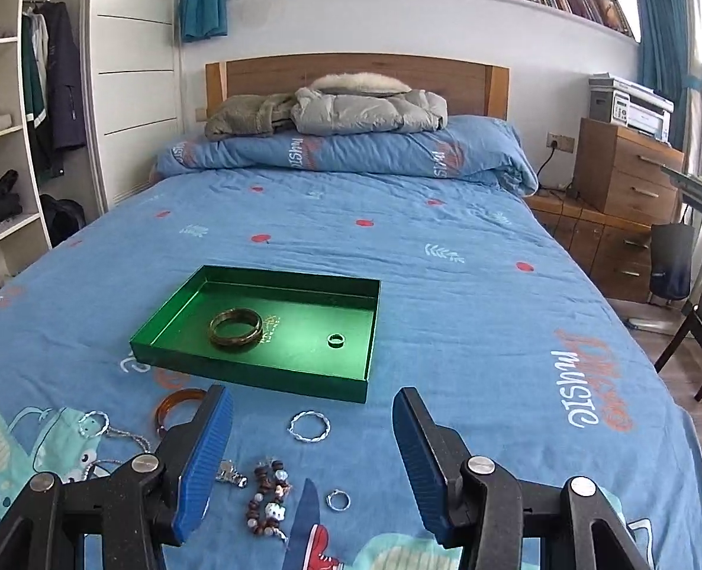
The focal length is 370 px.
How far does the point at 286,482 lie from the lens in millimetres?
289

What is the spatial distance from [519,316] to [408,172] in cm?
90.1

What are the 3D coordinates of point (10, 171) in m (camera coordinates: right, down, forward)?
(-1.335, -0.480, 0.920)

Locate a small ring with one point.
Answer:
(336, 339)

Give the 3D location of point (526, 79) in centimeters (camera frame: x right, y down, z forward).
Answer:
(92.2, -104.8, 149.5)

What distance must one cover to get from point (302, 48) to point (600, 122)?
60.29 inches

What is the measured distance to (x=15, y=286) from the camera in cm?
57.7

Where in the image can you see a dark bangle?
(237,328)

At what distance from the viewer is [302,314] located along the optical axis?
1.703 feet

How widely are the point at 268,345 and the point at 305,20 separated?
1.78 m

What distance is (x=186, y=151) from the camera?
52.95 inches

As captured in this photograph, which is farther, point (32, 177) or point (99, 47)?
point (99, 47)

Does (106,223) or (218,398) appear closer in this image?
(218,398)

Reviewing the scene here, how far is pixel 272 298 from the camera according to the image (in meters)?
0.55

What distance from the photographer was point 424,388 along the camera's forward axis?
402mm

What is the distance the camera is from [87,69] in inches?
41.16

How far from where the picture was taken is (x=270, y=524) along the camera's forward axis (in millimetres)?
247

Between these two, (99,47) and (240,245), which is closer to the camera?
(240,245)

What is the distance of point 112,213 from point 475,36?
178.6 centimetres
